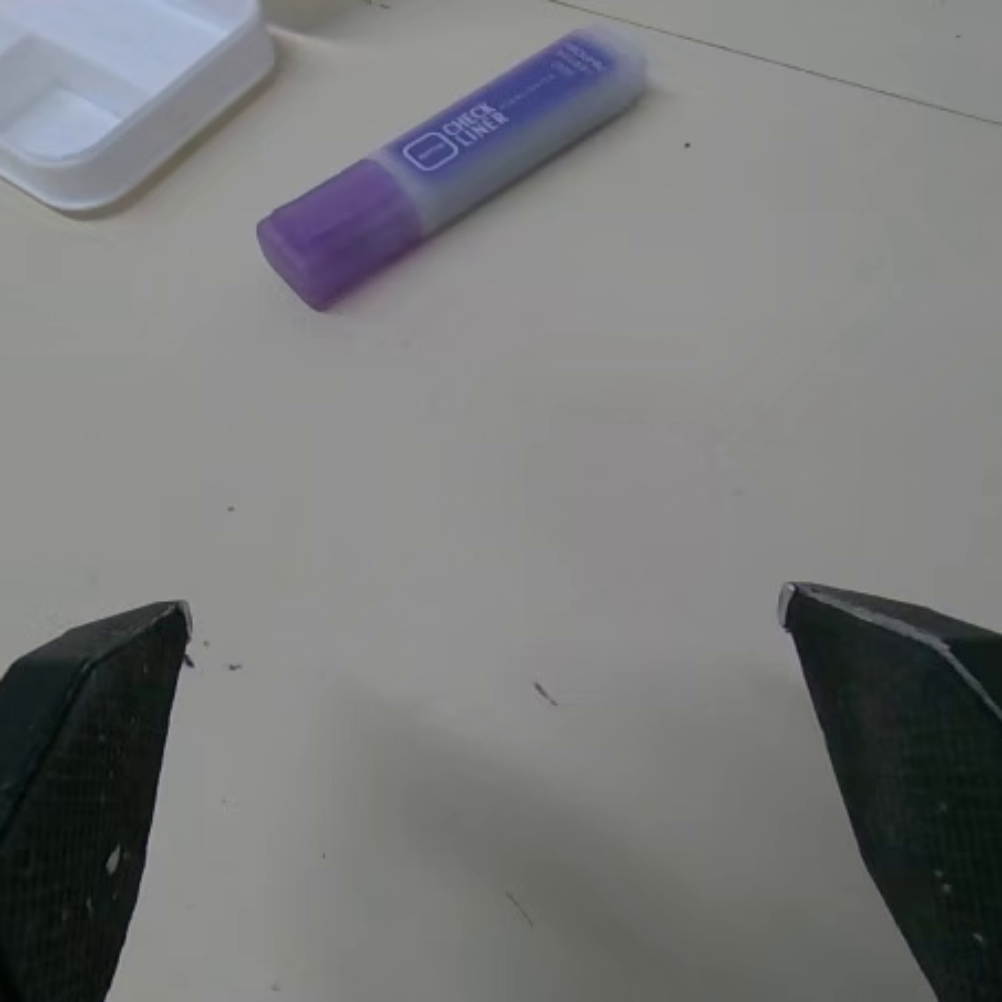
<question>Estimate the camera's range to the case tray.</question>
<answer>27 cm</answer>
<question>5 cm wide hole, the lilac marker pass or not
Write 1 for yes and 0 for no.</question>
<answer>1</answer>
